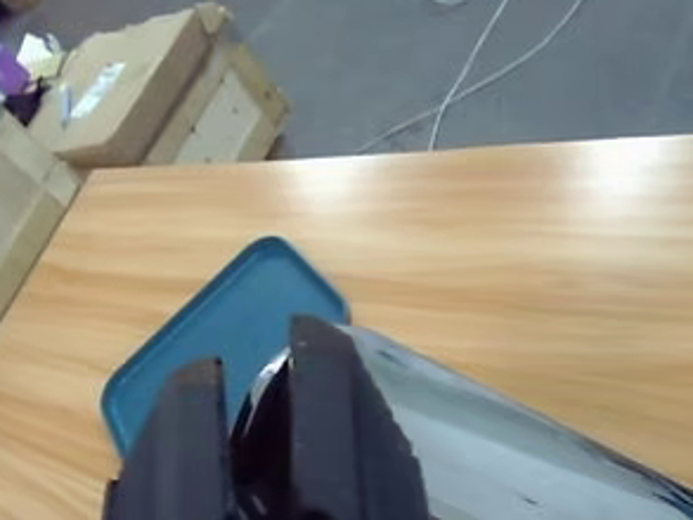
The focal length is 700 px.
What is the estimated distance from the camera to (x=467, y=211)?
576 mm

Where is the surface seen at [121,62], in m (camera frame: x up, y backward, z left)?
(0.362, -1.352, 0.417)

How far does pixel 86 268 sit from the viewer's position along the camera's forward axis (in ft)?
2.630

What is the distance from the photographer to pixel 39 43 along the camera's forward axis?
2.506 m

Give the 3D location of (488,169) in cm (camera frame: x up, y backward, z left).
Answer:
(6.8, -59.4, -10.9)

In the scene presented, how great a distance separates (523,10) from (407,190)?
1489 mm

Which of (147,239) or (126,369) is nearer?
(126,369)

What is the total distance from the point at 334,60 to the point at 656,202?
1.854 m

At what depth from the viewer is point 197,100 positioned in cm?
133.7

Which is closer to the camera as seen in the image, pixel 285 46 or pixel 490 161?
pixel 490 161

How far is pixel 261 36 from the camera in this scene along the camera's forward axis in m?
2.584

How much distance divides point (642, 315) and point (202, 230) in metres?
0.434

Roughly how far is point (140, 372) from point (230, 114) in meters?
0.860

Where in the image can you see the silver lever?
(594, 507)

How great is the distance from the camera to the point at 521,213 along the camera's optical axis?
0.549m

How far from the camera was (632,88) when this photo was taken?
1624 millimetres

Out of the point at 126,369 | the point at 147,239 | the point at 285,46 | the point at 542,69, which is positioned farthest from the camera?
the point at 285,46

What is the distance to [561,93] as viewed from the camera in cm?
171.4
